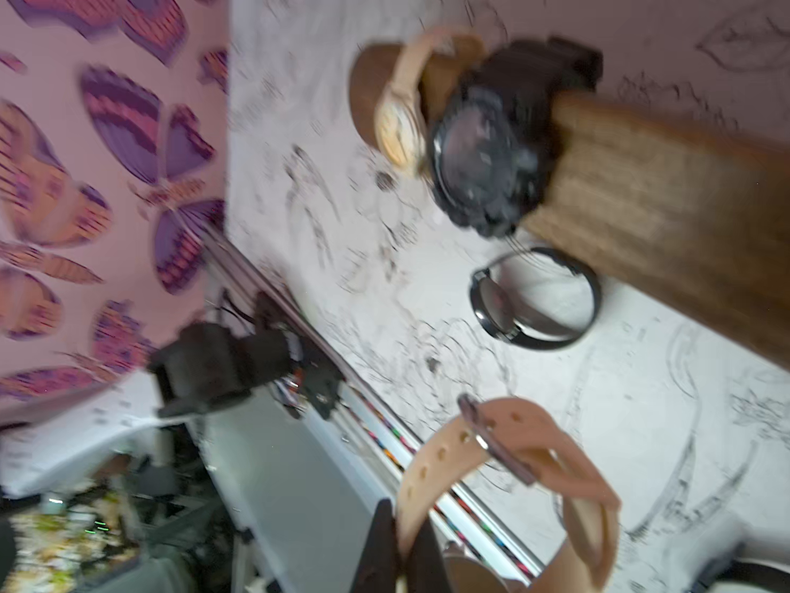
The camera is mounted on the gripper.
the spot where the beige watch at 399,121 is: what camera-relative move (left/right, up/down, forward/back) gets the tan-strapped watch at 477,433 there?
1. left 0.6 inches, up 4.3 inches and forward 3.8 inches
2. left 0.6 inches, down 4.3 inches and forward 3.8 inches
1

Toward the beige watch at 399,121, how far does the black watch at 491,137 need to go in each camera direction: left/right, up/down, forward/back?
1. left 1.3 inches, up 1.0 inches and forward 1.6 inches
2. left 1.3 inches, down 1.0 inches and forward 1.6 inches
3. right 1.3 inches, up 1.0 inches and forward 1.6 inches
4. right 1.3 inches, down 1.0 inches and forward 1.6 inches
1

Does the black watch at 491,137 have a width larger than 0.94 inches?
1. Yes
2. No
1

